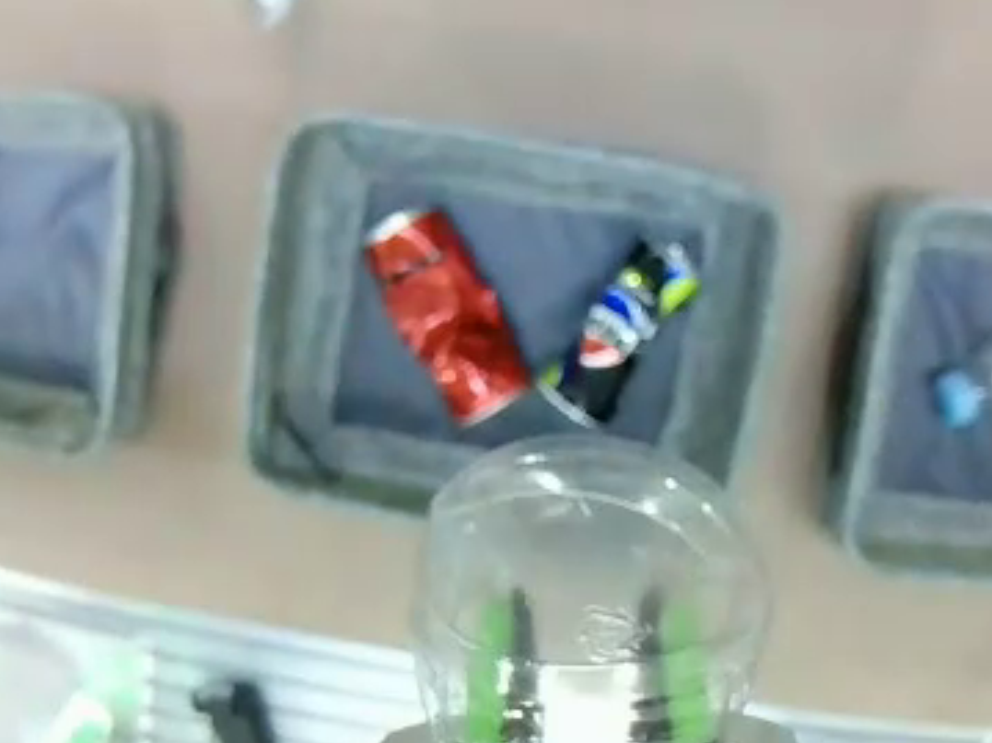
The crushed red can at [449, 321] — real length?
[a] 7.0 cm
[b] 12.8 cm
b
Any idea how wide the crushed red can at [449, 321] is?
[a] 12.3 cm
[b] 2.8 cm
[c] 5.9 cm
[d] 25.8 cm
c
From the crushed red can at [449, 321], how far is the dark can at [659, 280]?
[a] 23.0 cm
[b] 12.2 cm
b
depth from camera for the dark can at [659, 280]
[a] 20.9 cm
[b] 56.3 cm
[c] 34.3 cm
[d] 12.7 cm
b
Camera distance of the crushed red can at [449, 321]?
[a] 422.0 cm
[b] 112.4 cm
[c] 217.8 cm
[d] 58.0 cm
d
